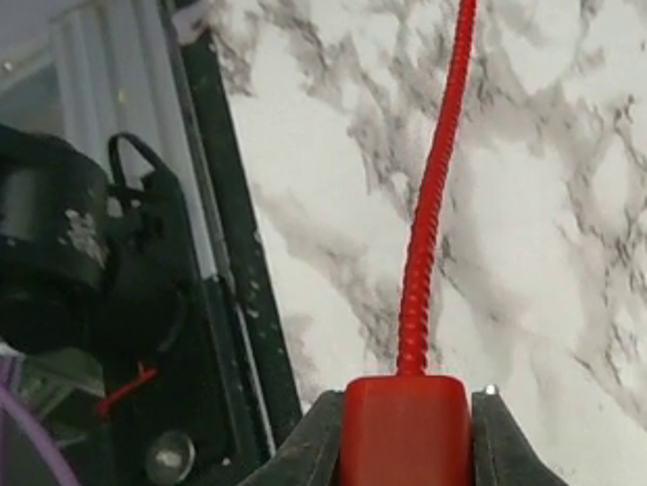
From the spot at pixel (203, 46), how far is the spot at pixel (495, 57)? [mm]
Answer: 225 mm.
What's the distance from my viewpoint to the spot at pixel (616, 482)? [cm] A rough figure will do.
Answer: 34 cm.
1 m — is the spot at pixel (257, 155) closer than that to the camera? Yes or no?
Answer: Yes.
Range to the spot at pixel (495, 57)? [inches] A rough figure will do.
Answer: 18 in.
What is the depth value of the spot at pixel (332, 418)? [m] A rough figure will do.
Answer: 0.13 m.
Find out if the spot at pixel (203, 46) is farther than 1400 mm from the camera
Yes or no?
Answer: No.
